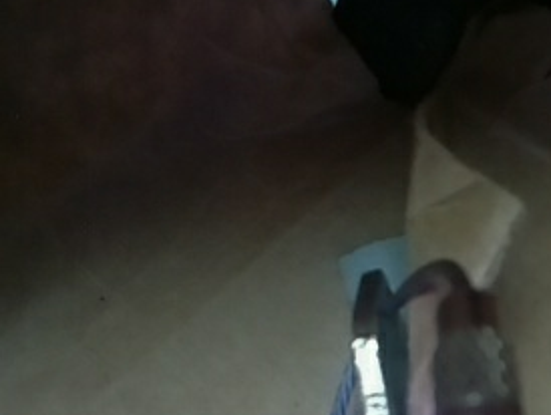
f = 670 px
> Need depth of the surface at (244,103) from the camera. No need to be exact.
About 9 centimetres from the camera.
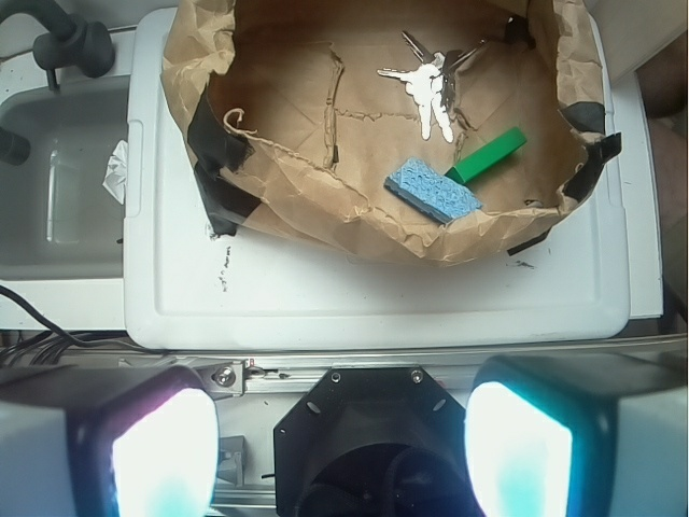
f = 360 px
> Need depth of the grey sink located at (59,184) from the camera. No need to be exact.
About 29 centimetres from the camera.
